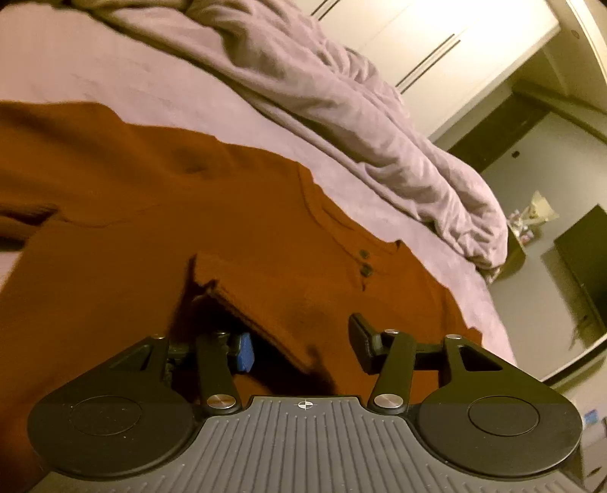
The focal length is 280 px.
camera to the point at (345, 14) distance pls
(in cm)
143.6 centimeters
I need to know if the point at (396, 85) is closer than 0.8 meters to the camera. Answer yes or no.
No
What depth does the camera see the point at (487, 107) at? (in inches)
117.2 inches
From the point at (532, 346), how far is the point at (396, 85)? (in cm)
213.5 centimeters
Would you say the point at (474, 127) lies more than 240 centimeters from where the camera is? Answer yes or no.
Yes
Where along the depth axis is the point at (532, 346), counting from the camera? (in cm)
143.3 centimeters
